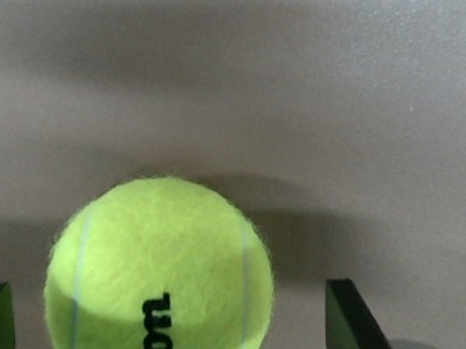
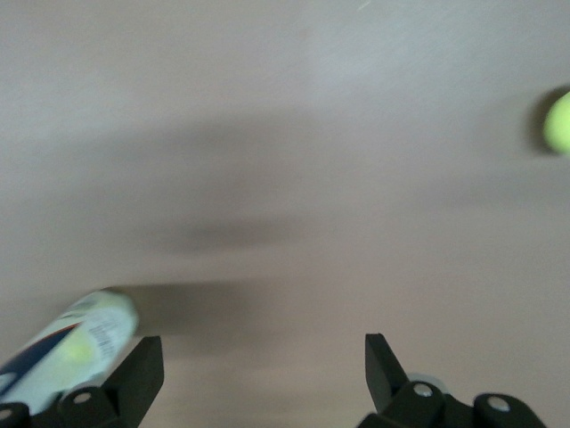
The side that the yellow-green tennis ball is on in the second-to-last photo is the left.
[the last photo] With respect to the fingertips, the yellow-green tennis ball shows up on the right side of the frame.
